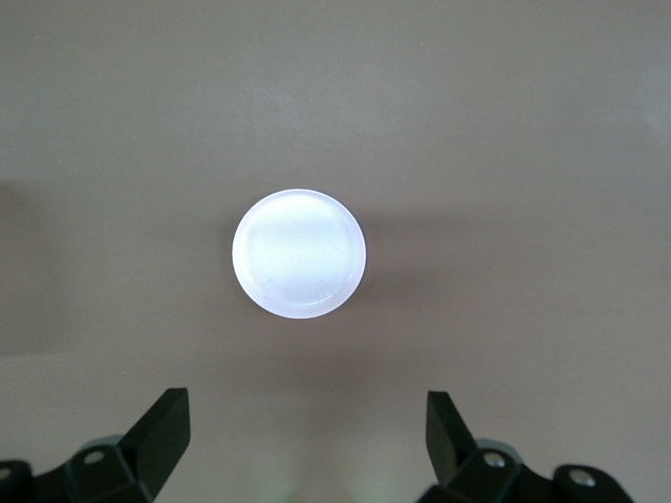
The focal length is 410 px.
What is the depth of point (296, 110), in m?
0.537
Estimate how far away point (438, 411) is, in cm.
13.1
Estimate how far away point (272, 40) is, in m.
0.517
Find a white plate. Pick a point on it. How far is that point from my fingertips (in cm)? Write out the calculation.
Where the fingertips would meet: at (311, 400), depth: about 16.4 cm
White plate: at (299, 245), depth: about 57.3 cm
Ahead = object depth - fingertip depth = 57.3 - 16.4 = 40.9 cm
Right of the fingertips: about -4.4 cm
Down from the fingertips: about -7.0 cm
Straight-line distance = sqrt(ahead^2 + right^2 + down^2) = sqrt(40.9^2 + (-4.4)^2 + (-7.0)^2) = 41.7 cm
